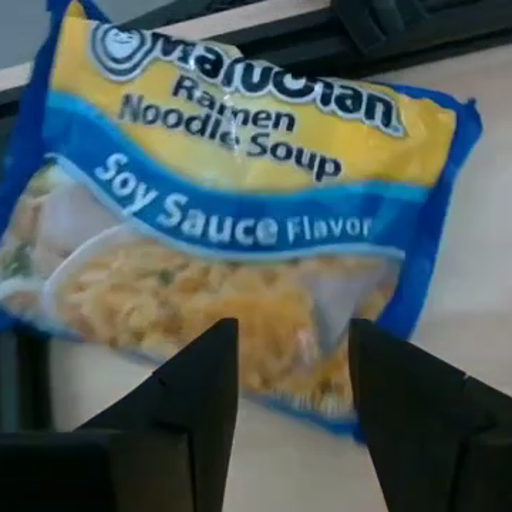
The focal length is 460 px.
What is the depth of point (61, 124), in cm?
15.2
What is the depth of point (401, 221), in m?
0.15
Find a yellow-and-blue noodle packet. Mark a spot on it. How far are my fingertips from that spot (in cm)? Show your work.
Where the fingertips would meet: at (292, 341), depth ≈ 11.0 cm
Yellow-and-blue noodle packet: at (225, 187), depth ≈ 14.5 cm
Ahead = object depth - fingertip depth = 14.5 - 11.0 = 3.5 cm
Right of the fingertips ≈ -1.8 cm
Down from the fingertips ≈ -4.2 cm
Straight-line distance = √(ahead² + right² + down²) = √(3.5² + (-1.8)² + (-4.2)²) = 5.8 cm
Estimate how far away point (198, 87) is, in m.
0.15
